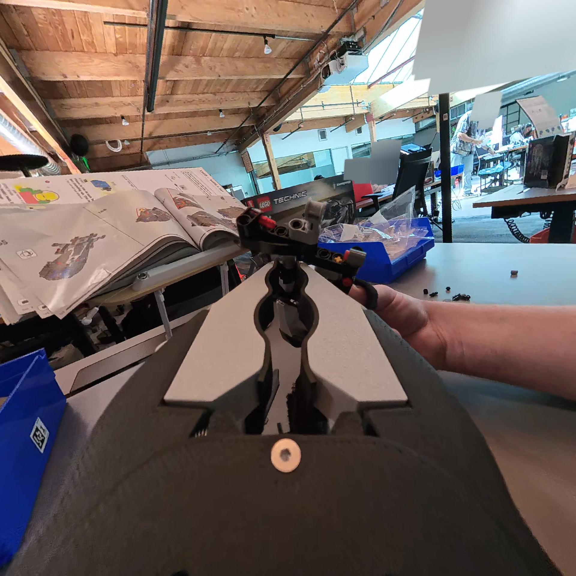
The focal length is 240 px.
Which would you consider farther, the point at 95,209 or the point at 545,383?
the point at 95,209

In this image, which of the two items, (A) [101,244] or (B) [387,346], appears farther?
(A) [101,244]

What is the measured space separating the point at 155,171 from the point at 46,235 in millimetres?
300

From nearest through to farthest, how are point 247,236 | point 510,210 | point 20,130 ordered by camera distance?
point 247,236, point 510,210, point 20,130

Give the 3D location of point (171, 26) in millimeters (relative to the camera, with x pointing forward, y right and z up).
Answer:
(3152, -1516, 3407)

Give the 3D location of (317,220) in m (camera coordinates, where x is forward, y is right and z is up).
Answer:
(0.112, 0.014, 0.031)

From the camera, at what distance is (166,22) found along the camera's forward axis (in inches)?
122.69

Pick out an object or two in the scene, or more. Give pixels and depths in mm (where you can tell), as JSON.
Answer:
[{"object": "blue bin", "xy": [389, 249]}, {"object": "Lego box", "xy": [299, 199], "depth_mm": 721}, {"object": "open instruction booklet", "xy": [124, 224], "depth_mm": 377}, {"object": "table", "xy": [498, 268], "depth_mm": 489}]

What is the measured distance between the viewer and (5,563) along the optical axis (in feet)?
0.691

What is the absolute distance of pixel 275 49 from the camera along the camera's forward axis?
14.203 feet

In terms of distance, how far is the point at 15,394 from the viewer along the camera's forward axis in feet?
0.941

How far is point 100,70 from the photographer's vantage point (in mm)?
3382

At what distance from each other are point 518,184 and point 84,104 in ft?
20.560

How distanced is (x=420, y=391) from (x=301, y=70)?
21.738 ft

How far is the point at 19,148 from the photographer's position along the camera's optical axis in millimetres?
3526

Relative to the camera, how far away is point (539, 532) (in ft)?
0.502

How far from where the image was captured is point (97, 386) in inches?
17.68

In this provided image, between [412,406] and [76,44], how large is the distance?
17.054 feet
